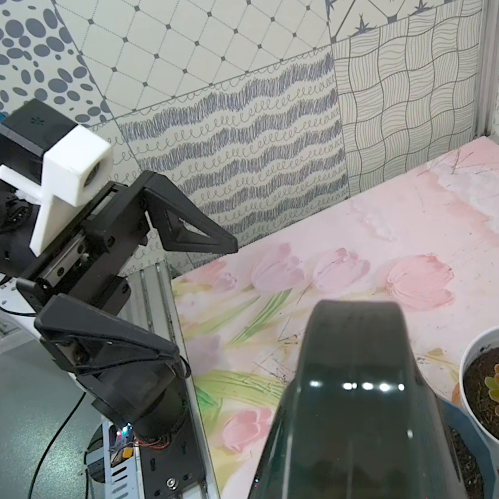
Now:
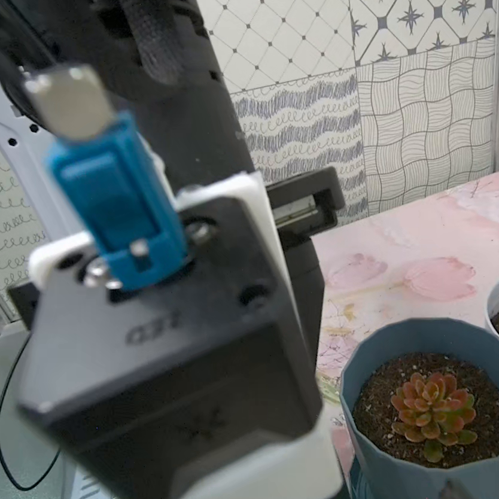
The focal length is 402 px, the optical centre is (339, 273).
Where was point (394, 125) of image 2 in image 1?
[374, 100]
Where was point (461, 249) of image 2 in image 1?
[440, 243]
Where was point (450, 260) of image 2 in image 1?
[430, 258]
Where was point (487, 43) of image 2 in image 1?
out of view
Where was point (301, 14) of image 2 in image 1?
out of view
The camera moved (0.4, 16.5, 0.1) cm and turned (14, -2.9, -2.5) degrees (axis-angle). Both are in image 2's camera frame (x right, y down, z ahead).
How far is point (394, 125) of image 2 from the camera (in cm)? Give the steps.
In image 1: (374, 100)
Lens distortion: small, but non-square pixels can throw off triangulation
Depth by eye ~ 80.6 cm
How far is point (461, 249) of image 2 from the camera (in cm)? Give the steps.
In image 1: (440, 243)
Lens distortion: small
Without the rotation = (440, 243) rotated by (-14, 2.9, 2.5) degrees = (463, 347)
Parallax in y = 347 - 249 = 98 px
Pixels from centre = 347 - 273 = 74 px
Depth = (focal length * move down - pixels from centre * move ahead) / parallax = (402 * 16.5 - 74 * 0.1) / 98 = (6633 - 7.4) / 98 = 6625.6 / 98 = 67.6 cm
